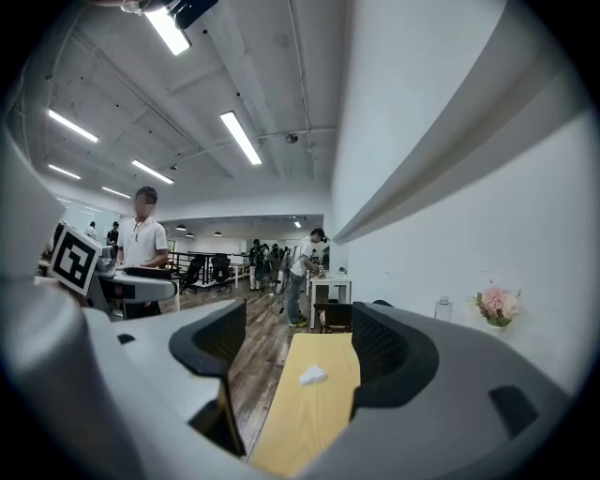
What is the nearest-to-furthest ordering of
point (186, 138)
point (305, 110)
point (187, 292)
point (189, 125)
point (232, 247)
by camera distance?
point (305, 110) < point (189, 125) < point (186, 138) < point (187, 292) < point (232, 247)

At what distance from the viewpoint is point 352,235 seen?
6.474 feet

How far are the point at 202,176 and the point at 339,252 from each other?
4.459 metres

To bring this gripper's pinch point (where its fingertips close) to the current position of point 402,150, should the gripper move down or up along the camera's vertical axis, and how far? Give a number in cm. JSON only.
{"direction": "up", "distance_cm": 38.8}

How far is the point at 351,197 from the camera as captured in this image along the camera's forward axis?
1.365m

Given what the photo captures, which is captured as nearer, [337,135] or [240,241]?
[337,135]

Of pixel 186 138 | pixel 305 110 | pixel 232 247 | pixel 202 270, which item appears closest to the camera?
pixel 305 110

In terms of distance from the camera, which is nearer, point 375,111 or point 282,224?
point 375,111

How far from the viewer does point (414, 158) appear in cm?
42.4

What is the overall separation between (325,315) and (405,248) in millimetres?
950

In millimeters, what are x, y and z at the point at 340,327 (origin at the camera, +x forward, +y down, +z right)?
(1212, 910, 399)

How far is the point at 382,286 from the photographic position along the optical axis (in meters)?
0.961

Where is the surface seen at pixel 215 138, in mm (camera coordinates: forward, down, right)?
(2321, -1984, -1743)

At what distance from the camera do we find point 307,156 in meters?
2.812

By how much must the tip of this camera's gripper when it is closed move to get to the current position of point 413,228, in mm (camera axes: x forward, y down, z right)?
(518, -87, 603)

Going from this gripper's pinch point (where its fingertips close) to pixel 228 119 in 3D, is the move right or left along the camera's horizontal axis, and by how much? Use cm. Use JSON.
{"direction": "left", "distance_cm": 96.6}

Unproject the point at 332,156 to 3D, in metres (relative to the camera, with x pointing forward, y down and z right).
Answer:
(2.623, -1.597, 0.656)

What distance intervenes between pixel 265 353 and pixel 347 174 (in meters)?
2.233

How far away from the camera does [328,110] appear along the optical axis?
1619 millimetres

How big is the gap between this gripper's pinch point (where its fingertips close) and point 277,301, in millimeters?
3391

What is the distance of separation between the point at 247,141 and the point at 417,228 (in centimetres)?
244.6

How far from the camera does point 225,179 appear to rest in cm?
375.7

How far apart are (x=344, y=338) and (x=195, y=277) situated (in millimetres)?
4106

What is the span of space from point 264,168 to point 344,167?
243.3 cm

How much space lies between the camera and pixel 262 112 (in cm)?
175.7

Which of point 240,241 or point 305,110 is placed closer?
point 305,110

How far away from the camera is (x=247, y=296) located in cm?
335.7
